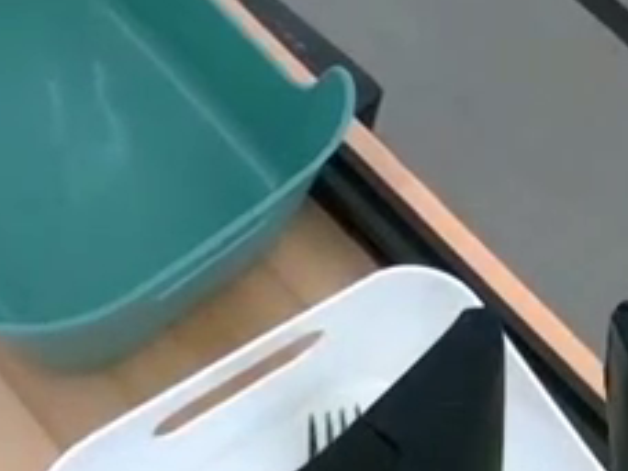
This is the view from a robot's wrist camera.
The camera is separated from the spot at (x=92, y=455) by 0.25m.
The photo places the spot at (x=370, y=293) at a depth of 0.27m.
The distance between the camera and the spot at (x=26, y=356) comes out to 0.34m.
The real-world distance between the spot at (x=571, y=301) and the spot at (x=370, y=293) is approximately 1.09m.
